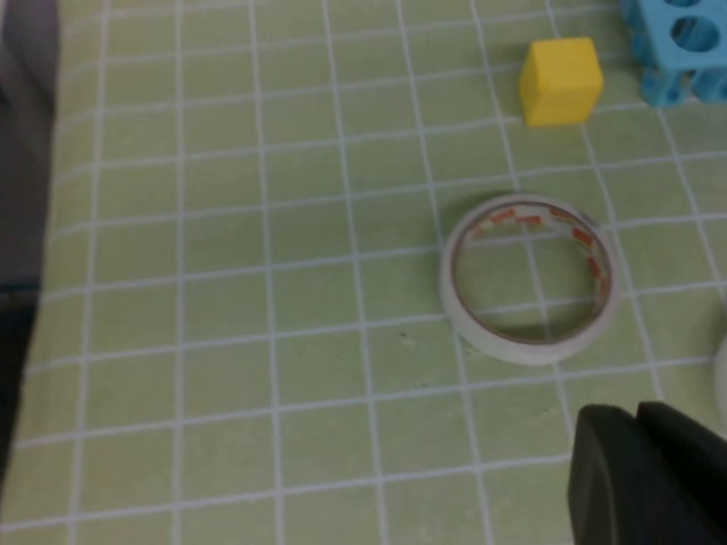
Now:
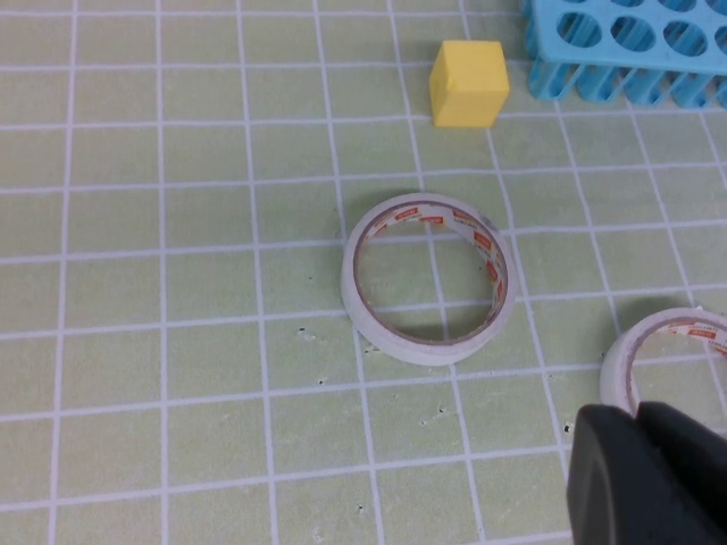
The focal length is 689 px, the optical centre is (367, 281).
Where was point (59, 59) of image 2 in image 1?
[167, 98]
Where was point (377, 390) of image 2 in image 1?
[480, 391]
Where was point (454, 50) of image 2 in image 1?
[544, 50]
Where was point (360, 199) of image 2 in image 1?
[453, 204]
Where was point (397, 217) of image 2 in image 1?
[493, 220]
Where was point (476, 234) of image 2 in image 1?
[576, 231]
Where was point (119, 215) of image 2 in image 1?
[227, 235]
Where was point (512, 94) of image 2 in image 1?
[608, 89]
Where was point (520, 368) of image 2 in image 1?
[630, 365]
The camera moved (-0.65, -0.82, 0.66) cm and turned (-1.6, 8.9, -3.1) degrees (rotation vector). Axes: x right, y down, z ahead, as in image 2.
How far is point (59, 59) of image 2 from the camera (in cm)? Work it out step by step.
In image 1: (167, 98)
Lens distortion: small
Without the rotation = (167, 98) rotated by (1.6, -8.9, 3.1) degrees = (54, 51)
Parallax in y = 51 - 59 = -8 px, too small to triangulate
Depth by eye ≈ 44.9 cm
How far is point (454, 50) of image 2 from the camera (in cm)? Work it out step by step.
In image 1: (544, 50)
Lens distortion: small
Without the rotation = (544, 50) rotated by (1.6, -8.9, 3.1) degrees = (447, 42)
Parallax in y = 42 - 50 = -8 px, too small to triangulate
Depth by eye ≈ 45.0 cm
